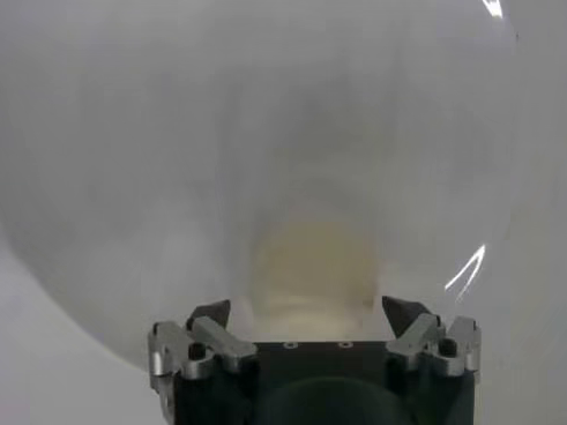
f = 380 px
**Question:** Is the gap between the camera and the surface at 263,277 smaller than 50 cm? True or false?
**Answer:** true

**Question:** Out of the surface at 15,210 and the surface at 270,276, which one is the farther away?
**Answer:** the surface at 270,276

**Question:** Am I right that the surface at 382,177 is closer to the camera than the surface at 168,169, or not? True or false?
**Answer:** false

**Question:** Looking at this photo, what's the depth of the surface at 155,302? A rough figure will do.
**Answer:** 22 cm

